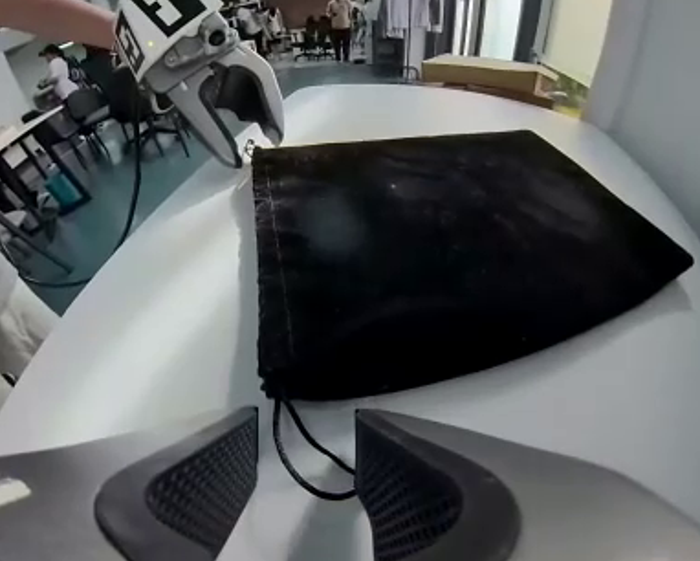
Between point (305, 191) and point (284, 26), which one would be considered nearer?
point (305, 191)

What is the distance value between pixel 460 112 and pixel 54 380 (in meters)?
0.556

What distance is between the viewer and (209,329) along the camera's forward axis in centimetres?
14.1

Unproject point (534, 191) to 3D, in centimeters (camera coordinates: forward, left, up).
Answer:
(23.0, -17.2, 7.9)

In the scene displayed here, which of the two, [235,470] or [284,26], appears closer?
[235,470]

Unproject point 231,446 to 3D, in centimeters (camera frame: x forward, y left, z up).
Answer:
(8.6, 4.2, -6.2)

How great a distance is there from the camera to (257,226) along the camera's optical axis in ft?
0.587

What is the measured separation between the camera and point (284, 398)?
0.390ft

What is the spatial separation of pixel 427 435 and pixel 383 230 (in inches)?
5.09

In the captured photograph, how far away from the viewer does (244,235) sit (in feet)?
0.625

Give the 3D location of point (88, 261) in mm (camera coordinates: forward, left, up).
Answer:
(1328, 1713, 121)

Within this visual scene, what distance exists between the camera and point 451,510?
0.058 meters

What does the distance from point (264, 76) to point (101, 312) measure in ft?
0.891

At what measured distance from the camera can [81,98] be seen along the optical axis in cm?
178.4

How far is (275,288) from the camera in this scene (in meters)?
0.146

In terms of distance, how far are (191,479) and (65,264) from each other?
2215 mm

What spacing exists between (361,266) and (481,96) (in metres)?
0.523

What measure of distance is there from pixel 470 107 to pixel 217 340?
0.498 metres

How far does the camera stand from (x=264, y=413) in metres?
0.116

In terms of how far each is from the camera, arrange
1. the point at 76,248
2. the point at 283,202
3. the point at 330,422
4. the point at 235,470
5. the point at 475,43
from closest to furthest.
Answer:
the point at 235,470, the point at 330,422, the point at 283,202, the point at 76,248, the point at 475,43

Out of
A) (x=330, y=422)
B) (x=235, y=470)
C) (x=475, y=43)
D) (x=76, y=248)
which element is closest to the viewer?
(x=235, y=470)

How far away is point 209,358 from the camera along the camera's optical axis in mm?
130
